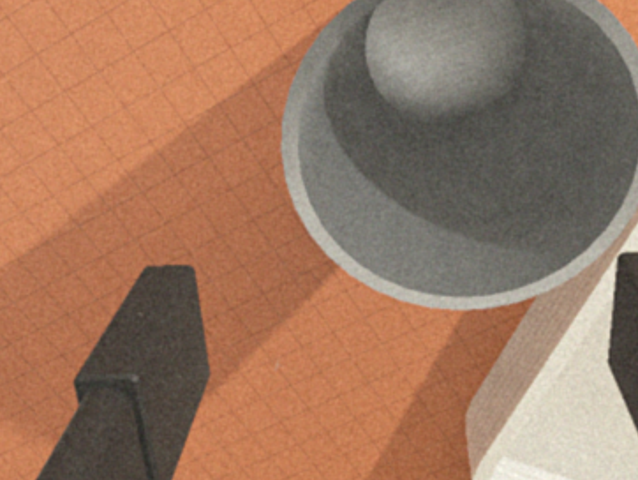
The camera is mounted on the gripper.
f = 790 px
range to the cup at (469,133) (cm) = 20.9
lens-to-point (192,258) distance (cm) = 24.8
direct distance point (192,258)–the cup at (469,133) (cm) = 9.4
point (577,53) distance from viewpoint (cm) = 16.2
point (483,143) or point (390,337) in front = point (483,143)
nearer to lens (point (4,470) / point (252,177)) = point (252,177)
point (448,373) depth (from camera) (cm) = 26.2
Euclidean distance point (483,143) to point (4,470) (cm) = 20.9
